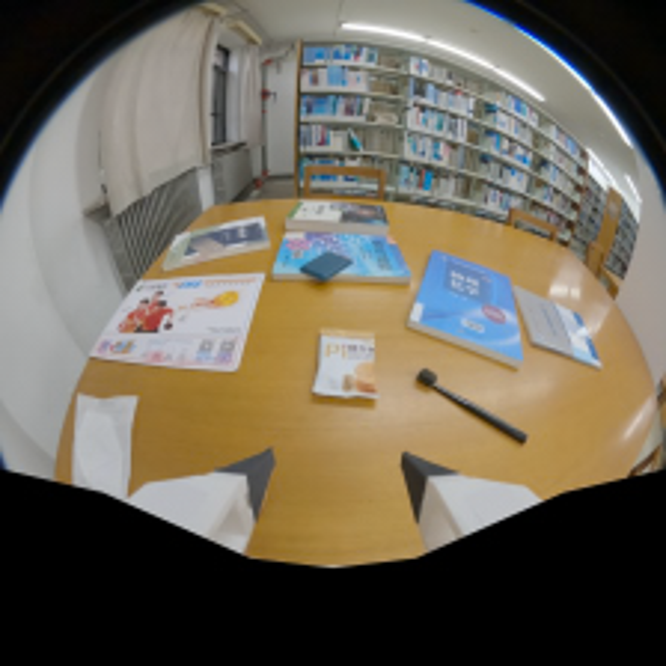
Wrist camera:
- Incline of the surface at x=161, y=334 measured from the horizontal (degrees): 0°
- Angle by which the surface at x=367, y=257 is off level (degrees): 1°
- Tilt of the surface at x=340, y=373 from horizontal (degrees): 2°
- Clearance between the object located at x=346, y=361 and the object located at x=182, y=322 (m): 0.104 metres
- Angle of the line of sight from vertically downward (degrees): 44°
